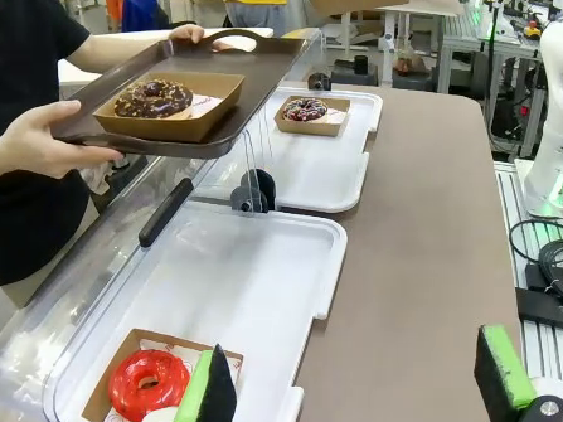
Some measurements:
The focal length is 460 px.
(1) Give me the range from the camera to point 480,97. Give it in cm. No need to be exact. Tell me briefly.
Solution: Looks like 284 centimetres.
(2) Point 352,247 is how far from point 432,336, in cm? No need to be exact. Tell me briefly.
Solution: Approximately 19 centimetres.
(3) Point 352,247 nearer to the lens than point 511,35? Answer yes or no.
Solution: Yes.
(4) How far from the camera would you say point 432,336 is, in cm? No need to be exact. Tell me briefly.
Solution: Maybe 52 centimetres.
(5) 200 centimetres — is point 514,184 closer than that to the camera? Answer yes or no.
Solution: Yes.
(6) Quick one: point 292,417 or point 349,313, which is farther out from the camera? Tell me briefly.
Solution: The more distant is point 349,313.
